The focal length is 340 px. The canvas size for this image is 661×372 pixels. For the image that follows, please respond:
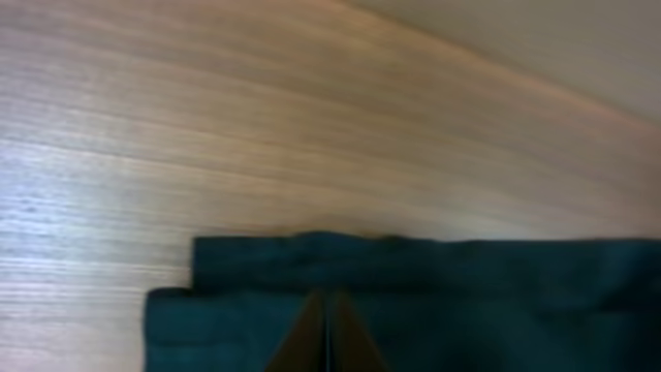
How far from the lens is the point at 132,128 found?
223 mm

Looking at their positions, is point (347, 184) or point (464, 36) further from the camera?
point (464, 36)

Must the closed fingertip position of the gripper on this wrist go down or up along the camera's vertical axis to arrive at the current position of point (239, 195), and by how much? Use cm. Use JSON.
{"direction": "up", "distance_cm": 2.7}

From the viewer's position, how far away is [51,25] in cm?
22.0

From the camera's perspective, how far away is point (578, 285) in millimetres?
312

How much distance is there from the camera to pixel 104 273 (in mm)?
203

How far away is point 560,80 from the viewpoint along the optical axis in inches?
14.08

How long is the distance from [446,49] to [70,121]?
1.016ft

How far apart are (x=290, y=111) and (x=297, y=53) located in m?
0.051

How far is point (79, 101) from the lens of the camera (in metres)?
0.216

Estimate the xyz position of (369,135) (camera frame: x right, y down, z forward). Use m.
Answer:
(0.031, -0.042, 0.276)

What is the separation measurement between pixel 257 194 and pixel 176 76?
0.102 m

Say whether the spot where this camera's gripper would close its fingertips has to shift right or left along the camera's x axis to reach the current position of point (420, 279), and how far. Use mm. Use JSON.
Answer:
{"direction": "right", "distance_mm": 72}

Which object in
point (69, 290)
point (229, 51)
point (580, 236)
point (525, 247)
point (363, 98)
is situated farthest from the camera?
point (580, 236)

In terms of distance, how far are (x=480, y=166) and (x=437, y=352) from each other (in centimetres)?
16.3

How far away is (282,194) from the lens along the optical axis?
9.66 inches

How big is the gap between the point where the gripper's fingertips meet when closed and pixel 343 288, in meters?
0.155

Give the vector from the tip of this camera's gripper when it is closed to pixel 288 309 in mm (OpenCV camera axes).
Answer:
(-28, 48, 129)

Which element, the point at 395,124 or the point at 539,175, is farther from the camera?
the point at 539,175

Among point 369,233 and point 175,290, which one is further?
point 369,233

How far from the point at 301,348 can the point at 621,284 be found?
400 millimetres

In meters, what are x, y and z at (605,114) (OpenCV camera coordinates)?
(0.308, -0.081, 0.372)

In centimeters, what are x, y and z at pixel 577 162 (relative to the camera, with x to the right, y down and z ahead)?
(25.6, -2.5, 34.4)

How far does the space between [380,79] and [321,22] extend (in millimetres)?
69

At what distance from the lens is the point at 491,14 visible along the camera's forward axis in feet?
0.978

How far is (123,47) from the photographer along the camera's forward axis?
0.758 ft

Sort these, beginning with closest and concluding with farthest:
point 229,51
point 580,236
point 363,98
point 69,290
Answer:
point 69,290, point 229,51, point 363,98, point 580,236
